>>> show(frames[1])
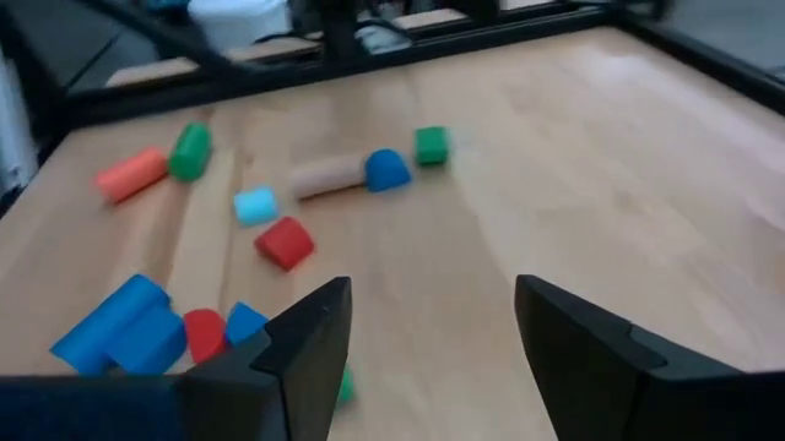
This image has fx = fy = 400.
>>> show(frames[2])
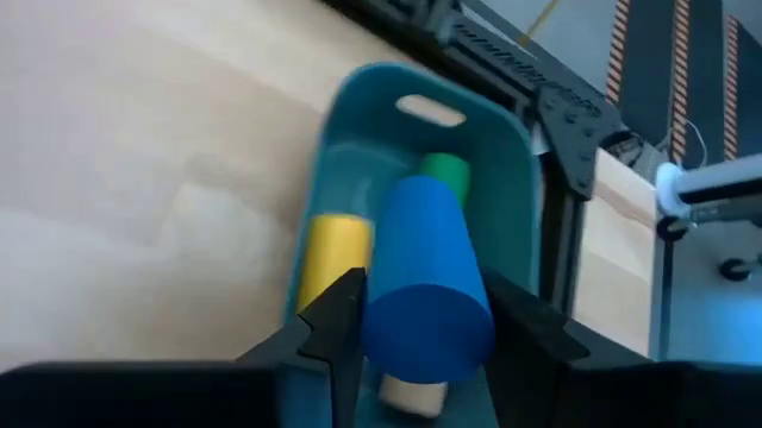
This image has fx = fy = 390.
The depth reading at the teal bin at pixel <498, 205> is 197 mm.
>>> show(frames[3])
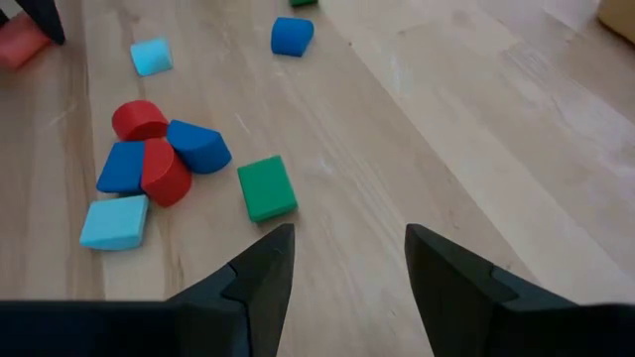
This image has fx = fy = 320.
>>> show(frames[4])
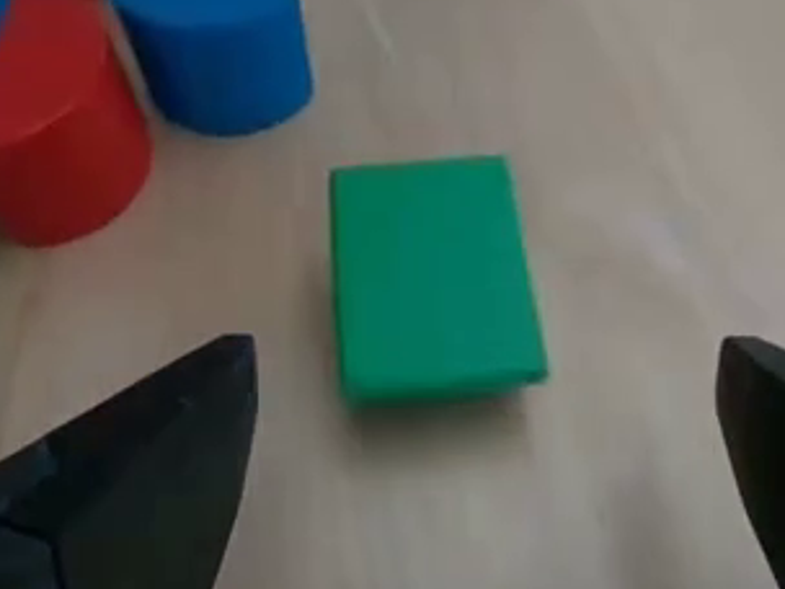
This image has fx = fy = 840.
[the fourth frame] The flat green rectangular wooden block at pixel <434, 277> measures 29 mm across.
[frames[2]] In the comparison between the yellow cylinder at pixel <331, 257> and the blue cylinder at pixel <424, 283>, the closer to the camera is the blue cylinder.
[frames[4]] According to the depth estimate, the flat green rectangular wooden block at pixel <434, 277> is 125 mm from the camera.
